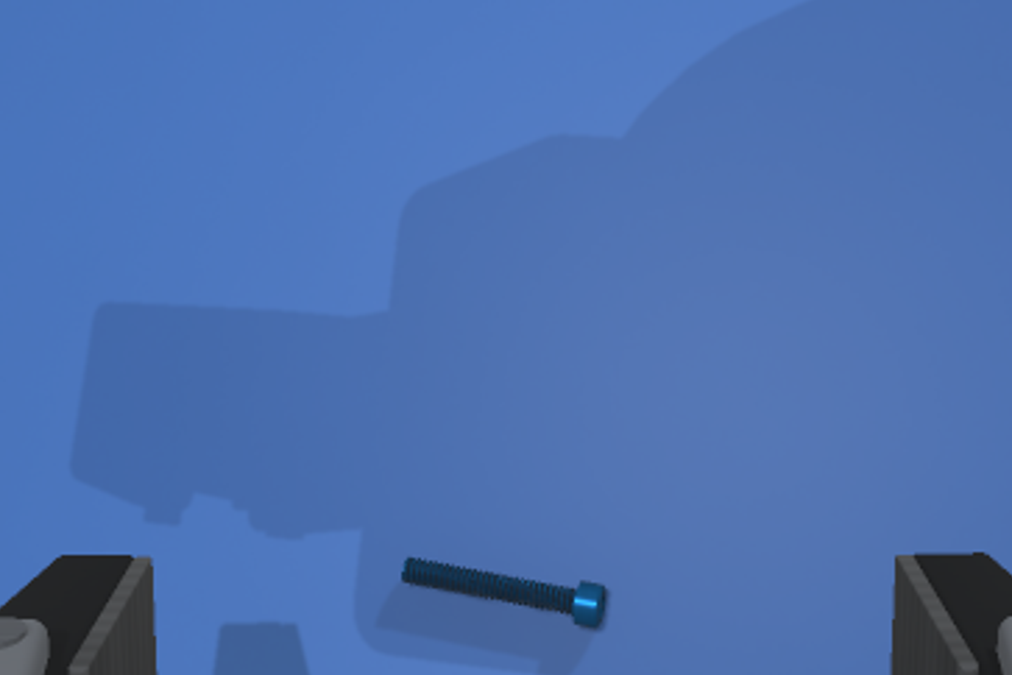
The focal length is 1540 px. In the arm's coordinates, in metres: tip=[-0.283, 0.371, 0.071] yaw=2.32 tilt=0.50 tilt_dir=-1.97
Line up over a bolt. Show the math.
Bolt: pixel (511, 589)
Spot straight below the gripper: (575, 623)
Gap right in the picture: about -0.006 m
Gap up in the picture: about 0.003 m
Picture right, in the arm's axes = (cos(yaw), sin(yaw)) = (cos(2.32), sin(2.32)) = (-0.681, 0.732)
Picture up, in the arm's axes = (-sin(yaw), cos(yaw)) = (-0.732, -0.681)
Move = gap right * picture right + gap up * picture up = -0.006 * (-0.681, 0.732) + 0.003 * (-0.732, -0.681) = (0.002, -0.006) m
New position = tip + move = (-0.283, 0.371) + (0.002, -0.006) = (-0.281, 0.365) m
Distance to move = sqrt(0.002^2 + (-0.006)^2) = 0.006 m
Lined up before the move (within 0.02 m)? 0.006 < 0.02, so yes
